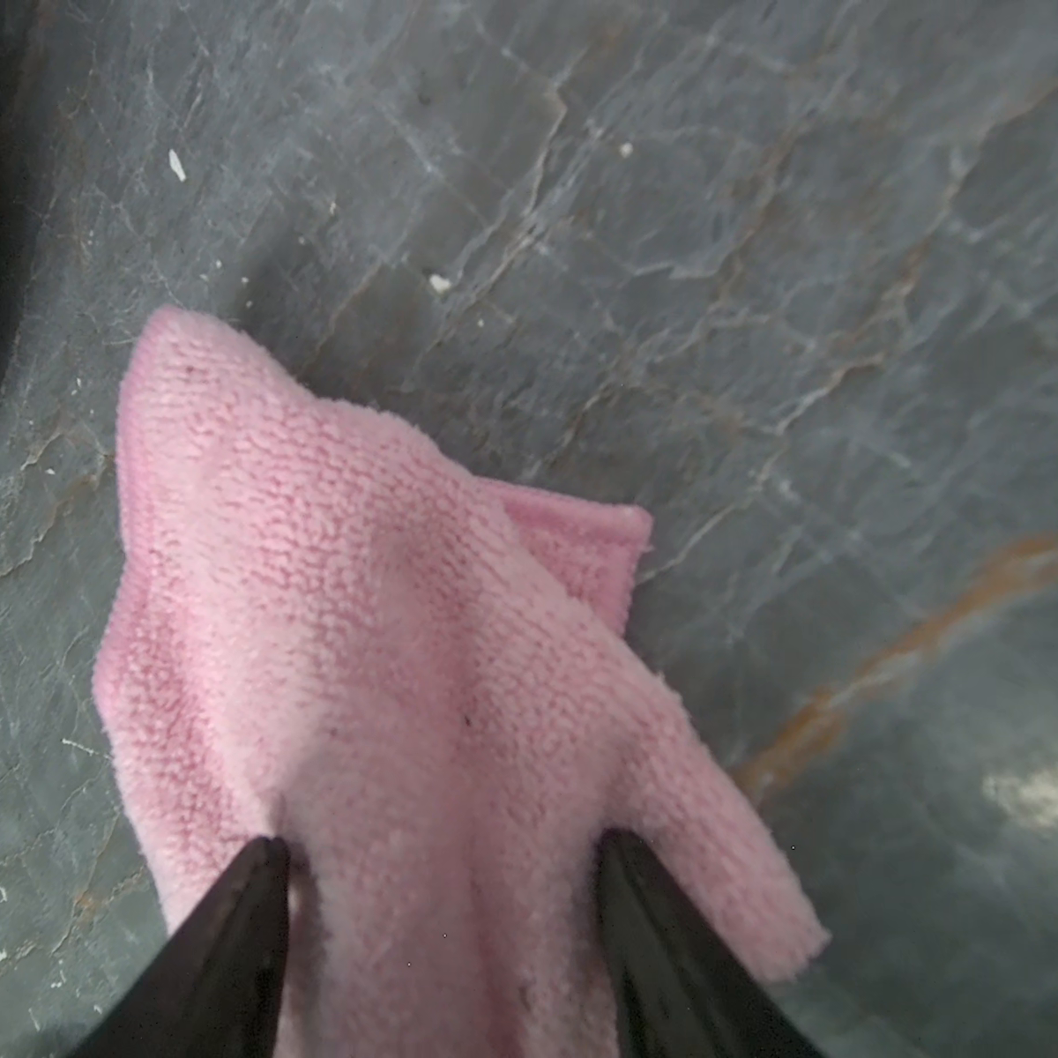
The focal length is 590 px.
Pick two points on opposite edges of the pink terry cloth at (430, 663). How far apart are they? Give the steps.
Physical span ≈ 10.5 cm
Endpoints: (123, 794), (632, 578)
Span in the image = sqrt((632 - 123)^2 + (794 - 578)^2) = 553 px
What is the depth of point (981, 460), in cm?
7.8
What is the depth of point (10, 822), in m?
0.20
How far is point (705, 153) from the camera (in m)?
0.09
